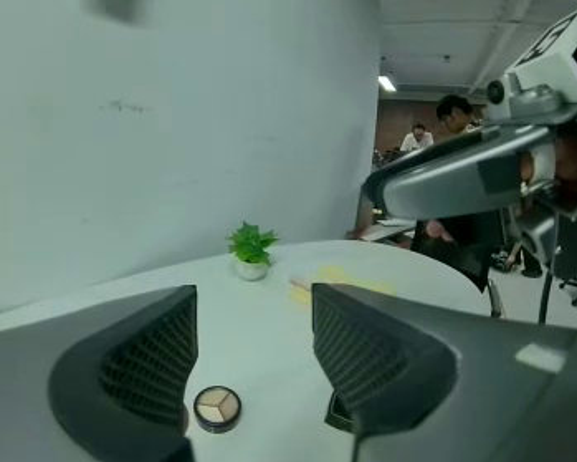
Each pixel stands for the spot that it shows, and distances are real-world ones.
spatial distance the spot at pixel x=157, y=221 to the spot at pixel x=144, y=125 = 19 cm
the spot at pixel x=329, y=159 distance from the spot at pixel x=468, y=85 = 545 cm
range the spot at pixel x=250, y=68 to the spot at pixel x=374, y=75 = 145 cm
depth of the spot at pixel x=374, y=75 = 156 cm
depth reading for the spot at pixel x=318, y=383 = 30 cm
the spot at pixel x=144, y=125 depth (from camera) = 37 cm
